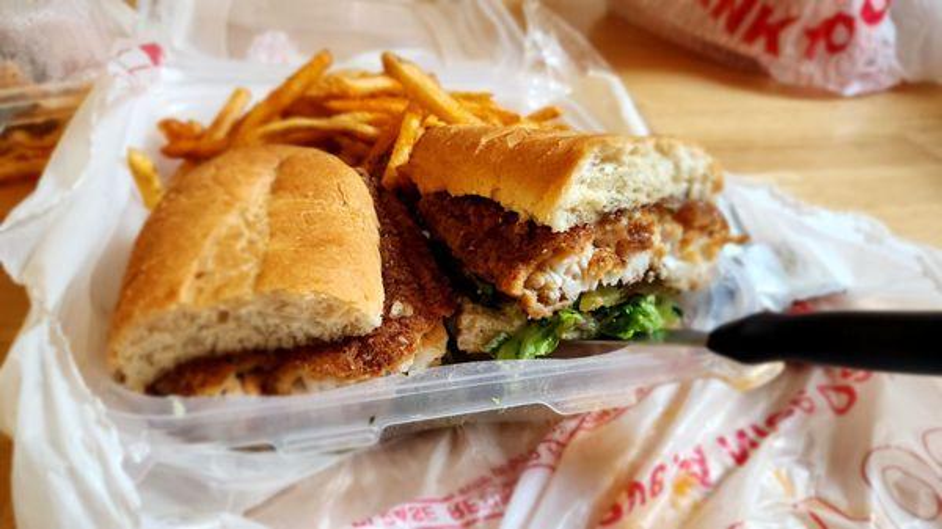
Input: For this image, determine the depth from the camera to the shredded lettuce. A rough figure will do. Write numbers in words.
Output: thirty-six centimetres
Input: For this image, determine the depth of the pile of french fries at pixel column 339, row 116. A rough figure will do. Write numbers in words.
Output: forty-one centimetres
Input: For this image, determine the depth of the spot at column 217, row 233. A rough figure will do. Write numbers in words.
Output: thirty-three centimetres
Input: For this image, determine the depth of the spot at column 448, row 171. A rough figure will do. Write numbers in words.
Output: thirty-six centimetres
